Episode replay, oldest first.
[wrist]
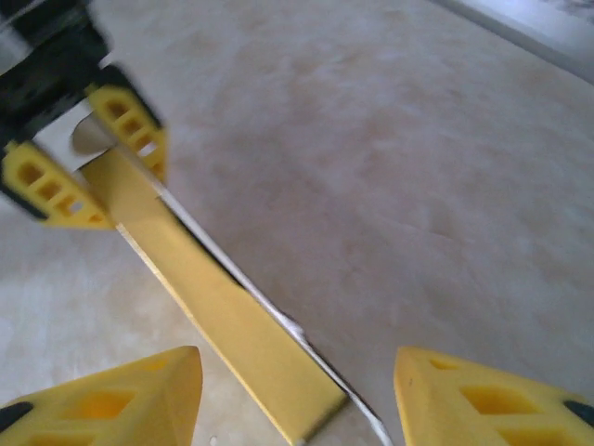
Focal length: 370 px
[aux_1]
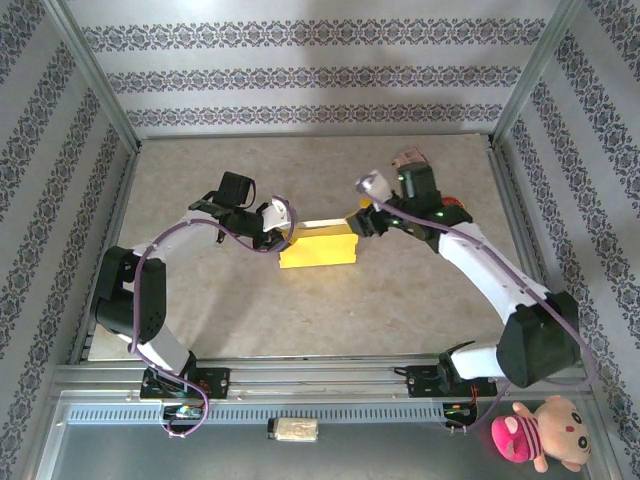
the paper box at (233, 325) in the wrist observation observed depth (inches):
6.5
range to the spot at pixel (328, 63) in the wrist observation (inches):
17.4
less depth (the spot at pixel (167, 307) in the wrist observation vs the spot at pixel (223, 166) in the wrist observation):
spot at pixel (167, 307) in the wrist observation
